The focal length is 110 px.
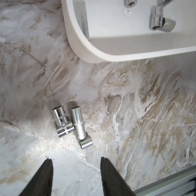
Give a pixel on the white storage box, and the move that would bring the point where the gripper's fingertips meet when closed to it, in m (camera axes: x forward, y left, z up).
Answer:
[91, 54], offset (0.022, -0.011, 0.095)

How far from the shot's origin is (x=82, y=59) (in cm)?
15.8

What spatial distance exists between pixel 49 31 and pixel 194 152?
0.399 meters

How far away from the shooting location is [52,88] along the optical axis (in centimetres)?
15.5

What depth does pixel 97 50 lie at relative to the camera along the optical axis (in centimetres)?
11.2

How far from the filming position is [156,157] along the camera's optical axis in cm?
25.9

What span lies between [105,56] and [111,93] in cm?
9.1

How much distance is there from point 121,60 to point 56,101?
0.335 feet

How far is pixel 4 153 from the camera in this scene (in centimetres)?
13.1

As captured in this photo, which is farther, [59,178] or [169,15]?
[169,15]

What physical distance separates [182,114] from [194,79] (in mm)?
77

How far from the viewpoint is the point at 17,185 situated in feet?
0.461

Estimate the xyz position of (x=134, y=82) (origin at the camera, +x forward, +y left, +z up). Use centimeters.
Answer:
(22.0, -6.4, 2.6)

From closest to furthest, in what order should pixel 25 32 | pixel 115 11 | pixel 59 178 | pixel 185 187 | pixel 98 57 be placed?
pixel 98 57 → pixel 25 32 → pixel 59 178 → pixel 115 11 → pixel 185 187

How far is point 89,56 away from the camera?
0.128 metres

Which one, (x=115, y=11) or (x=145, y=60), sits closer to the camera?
(x=115, y=11)

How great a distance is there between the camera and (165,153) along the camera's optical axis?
270 millimetres

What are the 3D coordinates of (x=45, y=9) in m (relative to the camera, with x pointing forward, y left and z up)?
(0.145, 0.072, 0.115)
